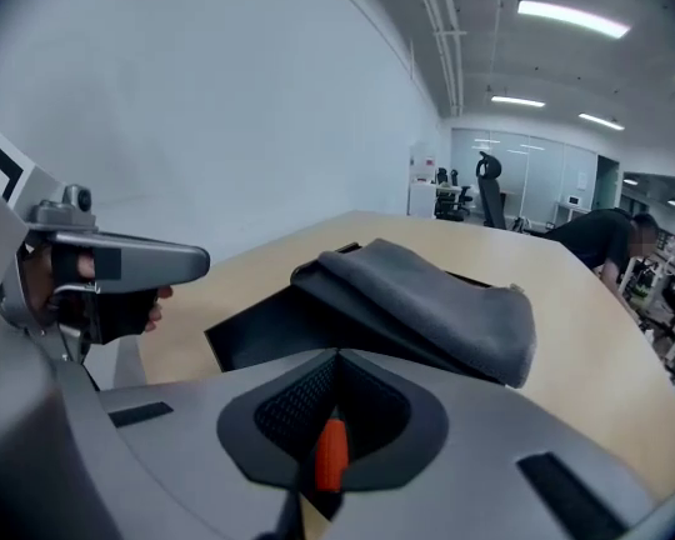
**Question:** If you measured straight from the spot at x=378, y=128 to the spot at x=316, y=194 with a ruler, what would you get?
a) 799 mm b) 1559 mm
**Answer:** a

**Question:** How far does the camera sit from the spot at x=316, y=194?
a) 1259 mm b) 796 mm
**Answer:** b

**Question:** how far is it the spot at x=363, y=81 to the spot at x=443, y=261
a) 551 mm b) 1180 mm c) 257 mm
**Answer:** b

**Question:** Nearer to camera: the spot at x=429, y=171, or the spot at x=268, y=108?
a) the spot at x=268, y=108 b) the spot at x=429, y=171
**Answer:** a

